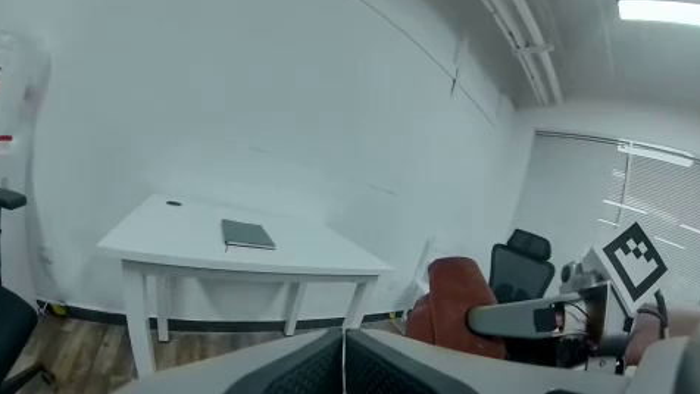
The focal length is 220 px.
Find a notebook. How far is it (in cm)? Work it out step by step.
Location: (250, 237)
Opposite edges: (222, 235), (268, 235)
Span in pixels = 268 − 222 = 46 px
Real span ≈ 16.2 cm
Depth = focal length × real span ÷ span in pixels = 220 × 16.2 ÷ 46 = 77.5 cm
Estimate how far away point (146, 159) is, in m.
0.810
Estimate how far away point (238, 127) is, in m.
1.009
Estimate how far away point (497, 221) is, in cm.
282.7
